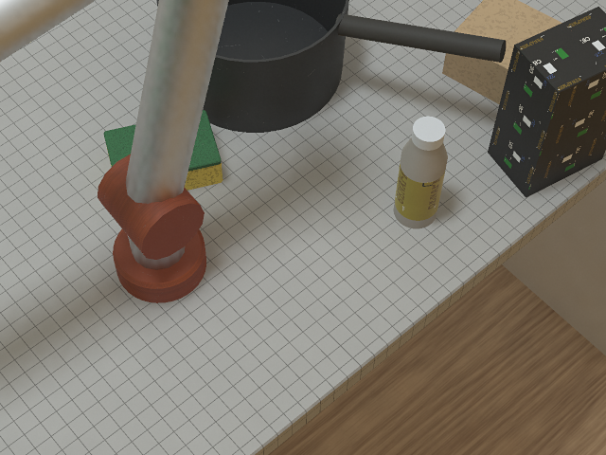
Input: Which object has the greater depth, the surface at x=547, y=22 or the box at x=553, y=104?
Output: surface at x=547, y=22
Input: In the actual world, the bottle at x=421, y=174 is how far from the surface at x=154, y=86? (in m) Round it. Leave out the unit.
Output: 0.29
Input: Could you figure out which of the surface at x=290, y=50 and the bottle at x=421, y=174 is farther away?
Output: surface at x=290, y=50
Input: What depth does the camera see the surface at x=294, y=230 at? (in m) Round it. Leave out the unit.
Output: 1.10
Input: How far away from the viewer does the surface at x=495, y=66 sit? (in m) Round it. Leave out the unit.
Output: 1.15
Input: Is the surface at x=429, y=184 more distant from the camera than 2m?
Output: No.
